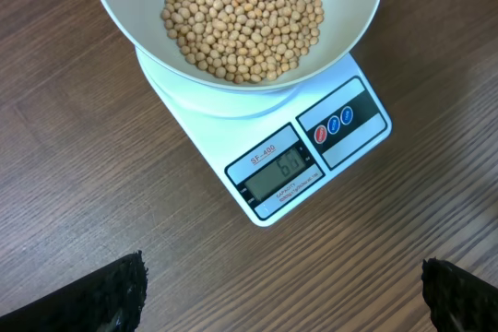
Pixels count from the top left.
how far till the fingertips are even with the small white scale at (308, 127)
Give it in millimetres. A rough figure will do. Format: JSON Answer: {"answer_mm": 170}
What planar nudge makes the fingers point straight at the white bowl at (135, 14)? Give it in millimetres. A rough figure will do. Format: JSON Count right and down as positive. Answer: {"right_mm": -94, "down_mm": -76}
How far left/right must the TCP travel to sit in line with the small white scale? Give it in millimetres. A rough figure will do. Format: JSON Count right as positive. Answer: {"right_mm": 15}
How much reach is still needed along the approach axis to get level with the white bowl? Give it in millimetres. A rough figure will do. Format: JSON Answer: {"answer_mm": 131}
